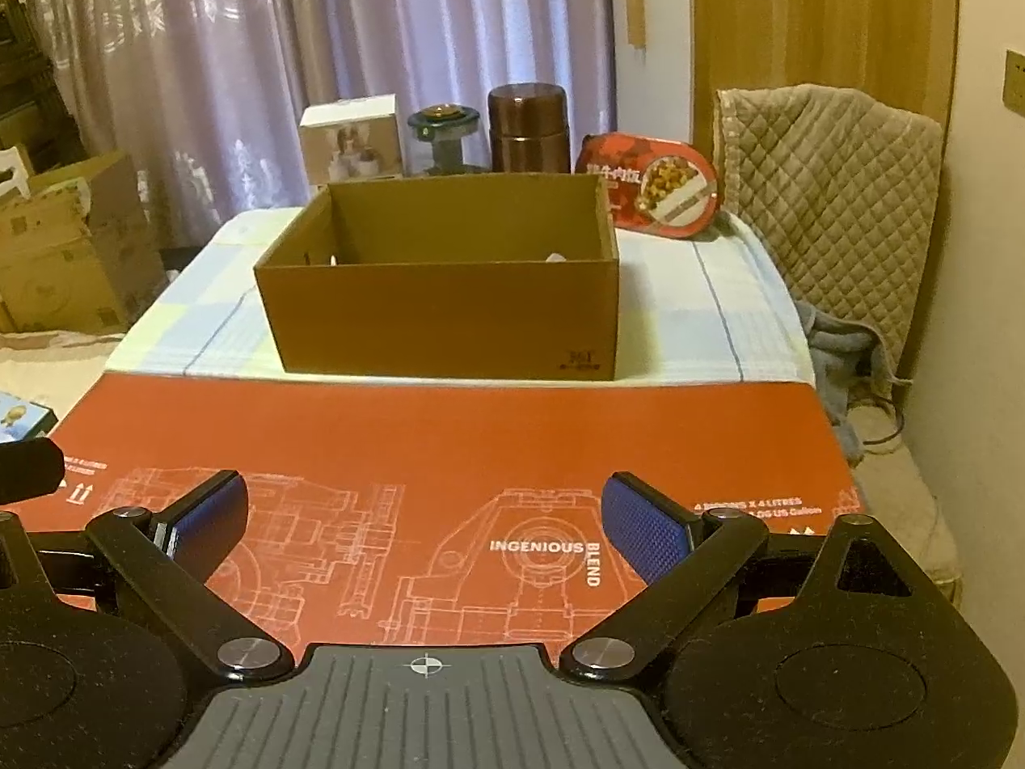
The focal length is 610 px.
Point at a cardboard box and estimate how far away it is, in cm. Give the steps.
Pixel: (433, 276)
Edges: (255, 273), (618, 278)
Apparent size = sqrt((618 - 255)^2 + (278 - 273)^2) = 363 px
True size: about 32.8 cm
Depth = focal length * true size / apparent size = 610 * 32.8 / 363 = 55.1 cm
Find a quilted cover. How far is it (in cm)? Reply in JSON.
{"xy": [833, 174], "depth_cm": 73.6}
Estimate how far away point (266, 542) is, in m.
0.441
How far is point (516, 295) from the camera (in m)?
0.513
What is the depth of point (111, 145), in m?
1.856
